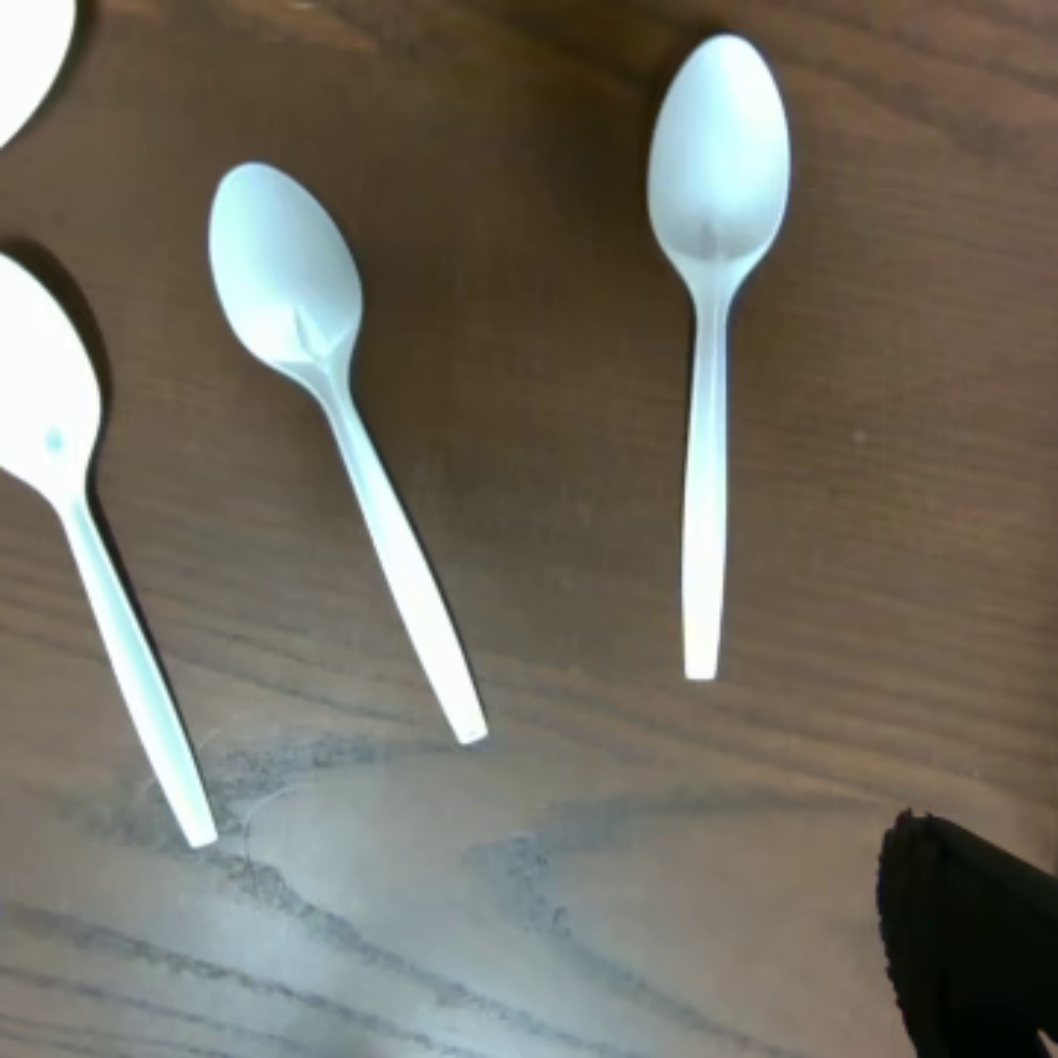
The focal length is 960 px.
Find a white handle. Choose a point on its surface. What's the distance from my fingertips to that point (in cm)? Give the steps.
Where the fingertips would meet: pixel (413, 869), depth ~ 9.5 cm
White handle: pixel (130, 650), depth ~ 26.0 cm
Forward = object depth - fingertip depth = 26.0 - 9.5 = 16.5 cm
Right of the fingertips ~ -7.9 cm
Down from the fingertips ~ -0.1 cm
Straight-line distance = sqrt(forward**2 + right**2 + down**2) = sqrt(16.5**2 + (-7.9)**2 + (-0.1)**2) = 18.3 cm
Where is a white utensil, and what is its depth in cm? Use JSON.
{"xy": [286, 280], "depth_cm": 25.5}
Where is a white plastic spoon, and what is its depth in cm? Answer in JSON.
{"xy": [19, 371], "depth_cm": 25.3}
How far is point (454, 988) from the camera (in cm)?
26.3
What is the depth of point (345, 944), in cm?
26.3
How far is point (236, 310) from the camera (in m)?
0.256
